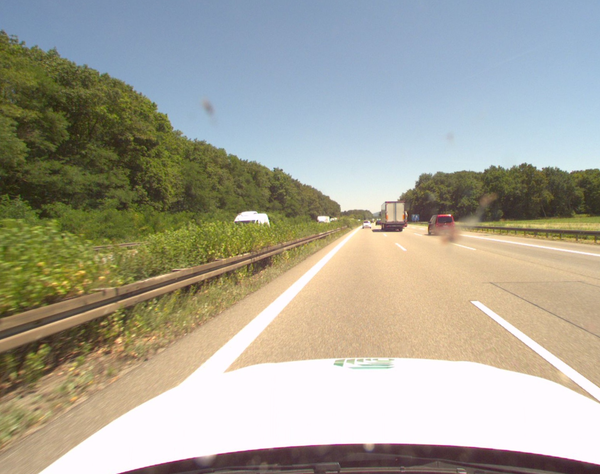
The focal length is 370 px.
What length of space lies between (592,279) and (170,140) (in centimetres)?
7168

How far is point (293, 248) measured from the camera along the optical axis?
16829mm

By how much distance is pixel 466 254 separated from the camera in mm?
14796

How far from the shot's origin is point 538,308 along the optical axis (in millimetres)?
5723

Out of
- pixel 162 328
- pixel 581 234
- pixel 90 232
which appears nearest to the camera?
pixel 162 328

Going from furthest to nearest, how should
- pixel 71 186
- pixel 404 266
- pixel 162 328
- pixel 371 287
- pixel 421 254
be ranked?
pixel 71 186, pixel 421 254, pixel 404 266, pixel 371 287, pixel 162 328

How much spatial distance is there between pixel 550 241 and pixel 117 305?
23823mm

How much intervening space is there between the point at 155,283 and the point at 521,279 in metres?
7.97

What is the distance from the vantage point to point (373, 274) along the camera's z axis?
33.4 ft

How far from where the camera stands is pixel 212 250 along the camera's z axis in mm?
9009

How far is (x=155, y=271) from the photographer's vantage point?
7053mm

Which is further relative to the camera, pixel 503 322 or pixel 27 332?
pixel 503 322

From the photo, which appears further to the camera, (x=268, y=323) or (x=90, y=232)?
(x=90, y=232)

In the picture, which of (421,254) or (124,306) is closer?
(124,306)

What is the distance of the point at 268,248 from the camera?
12.2 metres

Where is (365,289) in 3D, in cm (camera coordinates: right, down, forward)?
(146, 113, 809)

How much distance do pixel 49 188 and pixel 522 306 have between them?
47615 millimetres

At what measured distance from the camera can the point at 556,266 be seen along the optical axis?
10431mm

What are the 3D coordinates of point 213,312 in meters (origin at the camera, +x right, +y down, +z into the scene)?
(-1.37, 1.22, 6.57)

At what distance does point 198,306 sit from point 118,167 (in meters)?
51.1

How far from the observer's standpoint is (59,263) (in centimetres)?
430

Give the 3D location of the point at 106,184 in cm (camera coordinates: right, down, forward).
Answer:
(-2182, -613, 4723)

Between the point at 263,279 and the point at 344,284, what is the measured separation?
221cm
